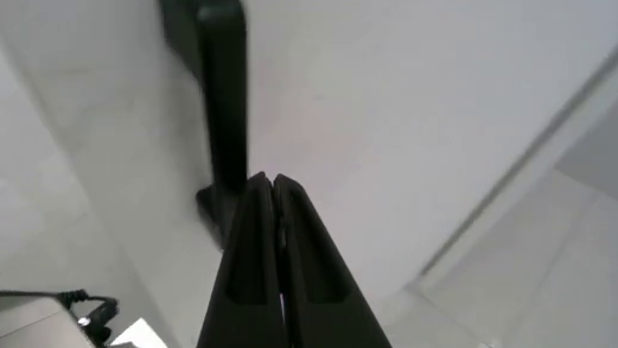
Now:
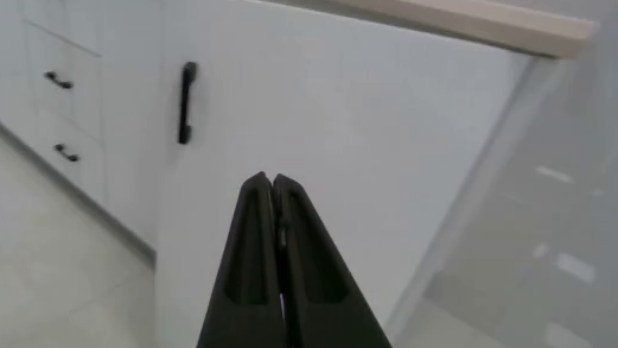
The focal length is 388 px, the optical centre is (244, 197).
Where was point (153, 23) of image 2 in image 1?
out of view
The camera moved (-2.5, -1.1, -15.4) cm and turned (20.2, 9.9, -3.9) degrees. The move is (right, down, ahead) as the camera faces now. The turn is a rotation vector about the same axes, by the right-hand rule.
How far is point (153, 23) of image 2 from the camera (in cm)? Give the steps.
In image 1: out of view, so can't triangulate
Depth by eye ~ 67.8 cm
